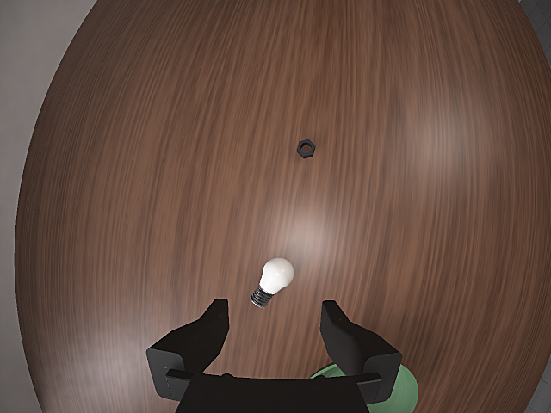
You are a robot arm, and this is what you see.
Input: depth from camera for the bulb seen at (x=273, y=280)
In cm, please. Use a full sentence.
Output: The distance from the camera to the bulb seen at (x=273, y=280) is 20.6 cm.
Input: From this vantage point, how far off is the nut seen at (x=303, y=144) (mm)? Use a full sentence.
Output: The nut seen at (x=303, y=144) lies at roughly 236 mm from the camera.
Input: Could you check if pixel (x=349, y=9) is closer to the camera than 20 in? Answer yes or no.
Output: Yes
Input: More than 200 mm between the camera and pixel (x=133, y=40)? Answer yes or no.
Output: Yes
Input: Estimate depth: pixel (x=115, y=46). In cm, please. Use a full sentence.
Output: The distance between the lens and pixel (x=115, y=46) is 31.5 cm.
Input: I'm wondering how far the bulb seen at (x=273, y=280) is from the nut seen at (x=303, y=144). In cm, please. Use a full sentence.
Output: The direct distance between the nut seen at (x=303, y=144) and the bulb seen at (x=273, y=280) works out to 13.1 cm.
